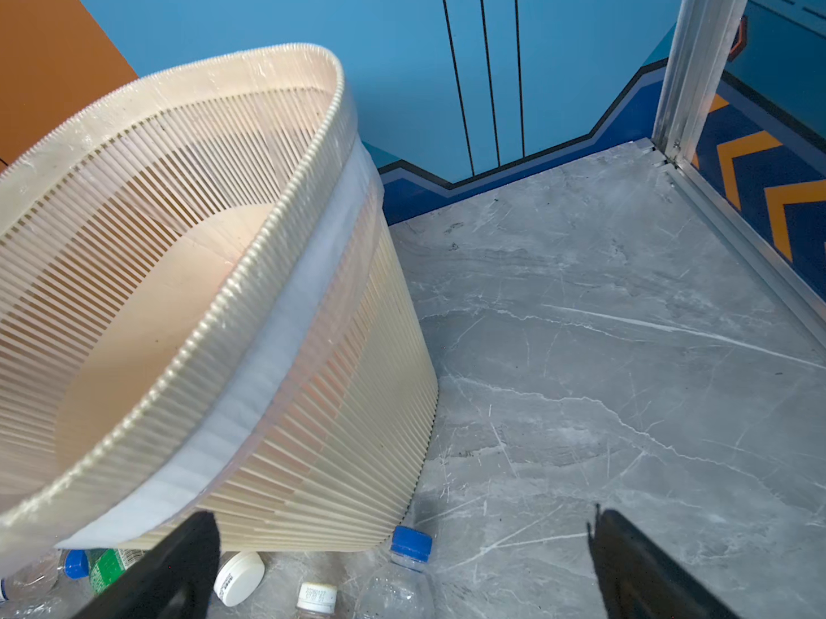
**how do i move the hand so it points straight at the blue-capped bottle at (395,611), left/right and up/down
Answer in a sentence.**
Centering the claw on the blue-capped bottle at (395,611) means moving it 3 mm to the left and 217 mm down.

**What's the approach-axis offset to the blue-capped bottle at (395,611) from the fingertips? Answer in a sentence.**
The axial distance from the jaws to the blue-capped bottle at (395,611) is 93 mm.

